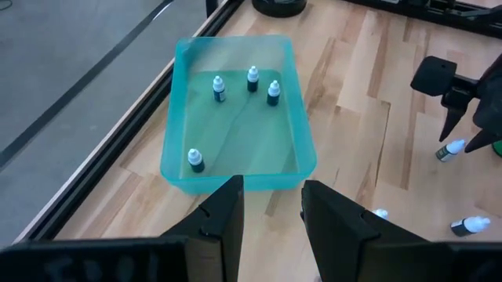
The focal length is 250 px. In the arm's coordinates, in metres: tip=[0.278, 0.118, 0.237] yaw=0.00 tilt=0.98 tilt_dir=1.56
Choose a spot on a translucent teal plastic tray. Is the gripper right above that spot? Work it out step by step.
Translucent teal plastic tray: pixel (249, 136)
Spot straight below the gripper: (260, 276)
Offset right in the picture ≈ -0.014 m
Offset up in the picture ≈ 0.195 m
Picture right, in the arm's axes = (cos(yaw), sin(yaw)) = (cos(0.00), sin(0.00)) = (1.000, 0.000)
Picture up, in the arm's axes = (-sin(yaw), cos(yaw)) = (0.000, 1.000)
Move = offset right × picture right + offset up × picture up = -0.014 × (1.000, 0.000) + 0.195 × (0.000, 1.000) = (-0.014, 0.195) m
New position = tip + move = (0.278, 0.118) + (-0.014, 0.195) = (0.264, 0.313) m
Length of the move = √((-0.014)² + 0.195²) = 0.196 m
Lined up (within 0.02 m)? 0.196 ≥ 0.02, so no
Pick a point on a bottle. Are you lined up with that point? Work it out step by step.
Bottle: pixel (445, 153)
Spot straight below the gripper: (260, 276)
Offset right in the picture ≈ 0.275 m
Offset up in the picture ≈ 0.158 m
Picture right, in the arm's axes = (cos(yaw), sin(yaw)) = (cos(0.00), sin(0.00)) = (1.000, 0.000)
Picture up, in the arm's axes = (-sin(yaw), cos(yaw)) = (0.000, 1.000)
Move = offset right × picture right + offset up × picture up = 0.275 × (1.000, 0.000) + 0.158 × (0.000, 1.000) = (0.275, 0.158) m
New position = tip + move = (0.278, 0.118) + (0.275, 0.158) = (0.553, 0.276) m
Length of the move = √(0.275² + 0.158²) = 0.317 m
Lined up (within 0.02 m)? 0.317 ≥ 0.02, so no
